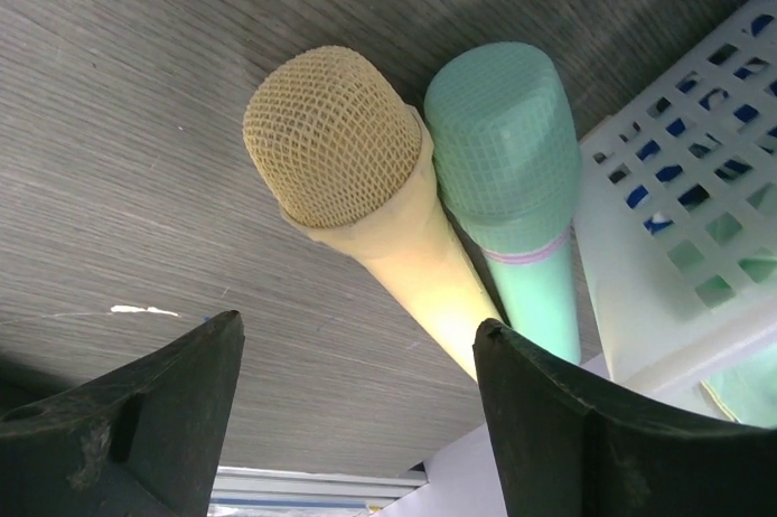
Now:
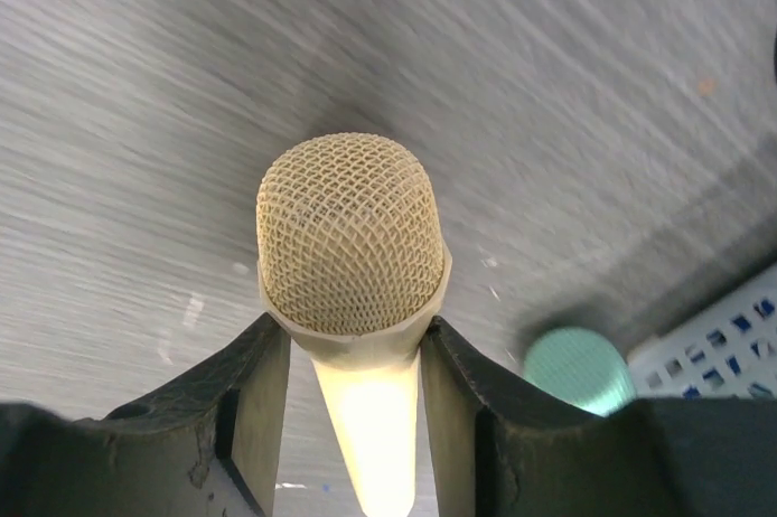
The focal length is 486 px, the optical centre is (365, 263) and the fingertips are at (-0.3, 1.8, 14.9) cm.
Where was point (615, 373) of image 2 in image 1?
[543, 81]
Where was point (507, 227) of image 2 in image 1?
out of view
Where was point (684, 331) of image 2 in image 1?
[637, 100]
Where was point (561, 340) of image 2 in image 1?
[480, 53]
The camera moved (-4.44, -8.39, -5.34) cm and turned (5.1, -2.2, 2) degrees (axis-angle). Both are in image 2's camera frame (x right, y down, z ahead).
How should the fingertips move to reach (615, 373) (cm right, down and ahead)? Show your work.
In image 1: (543, 81)
Lens distortion: small
Without the rotation = (543, 81) rotated by (-5.1, 2.2, -2) degrees = (553, 120)
Shift in y = 120 - 373 = -253 px
Pixels from centre = 120 - 263 = -143 px
Depth = (focal length · move down - pixels from centre · move ahead) / shift = (486 · (-8.39) - (-143) · (-5.34)) / (-253) = (-4077.54 - 763.62) / (-253) = -4841.16 / (-253) = 19.1 cm
Right of the camera = (x - centre x) · depth / focal length = (615 - 365) · 19.1 / 486 = 9.8 cm
Down from the camera = (y - centre y) · depth / focal length = (373 - 263) · 19.1 / 486 = 4.3 cm
From the fingertips = (right, down, depth) - fingertips = (9.8, 4.3, 19.1) - (-0.3, 1.8, 14.9) = (10.1, 2.5, 4.2) cm
Between the fingers? no
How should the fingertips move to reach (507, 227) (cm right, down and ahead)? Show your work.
In image 1: out of view, so can't triangulate
Depth ≈ 16.3 cm
Right of the camera = (x - centre x) · depth / focal length = (507 - 365) · 16.3 / 486 = 4.8 cm
Down from the camera = (y - centre y) · depth / focal length = (227 - 263) · 16.3 / 486 = -1.2 cm
From the fingertips = (right, down, depth) - fingertips = (4.8, -1.2, 16.3) - (-0.3, 1.8, 14.9) = (5.1, -3.0, 1.4) cm
Between the fingers? no
